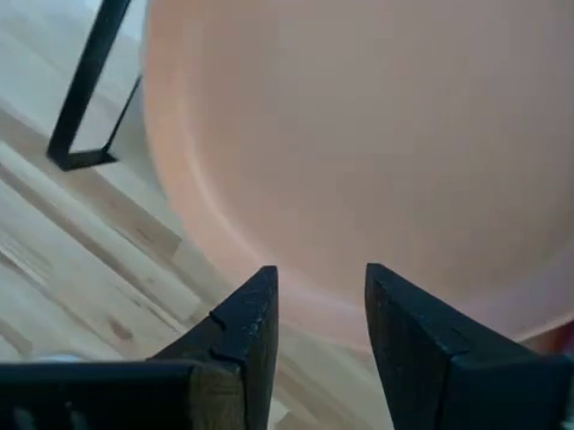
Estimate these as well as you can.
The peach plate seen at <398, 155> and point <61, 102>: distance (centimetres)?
35.9 cm
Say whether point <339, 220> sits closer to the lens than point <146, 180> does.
Yes
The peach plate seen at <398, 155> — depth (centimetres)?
15.9 cm
